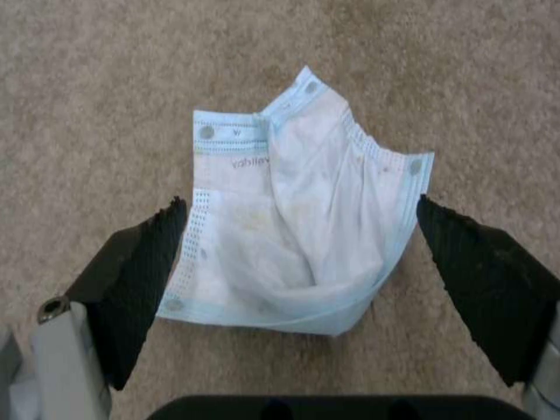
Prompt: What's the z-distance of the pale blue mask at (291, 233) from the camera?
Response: 5.5 in.

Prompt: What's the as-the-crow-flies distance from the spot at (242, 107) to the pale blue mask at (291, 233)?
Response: 2.8 in.

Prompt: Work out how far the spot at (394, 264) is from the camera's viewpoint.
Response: 5.3 in.

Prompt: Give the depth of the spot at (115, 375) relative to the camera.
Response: 3.0 in.

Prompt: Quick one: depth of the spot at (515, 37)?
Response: 7.4 in.

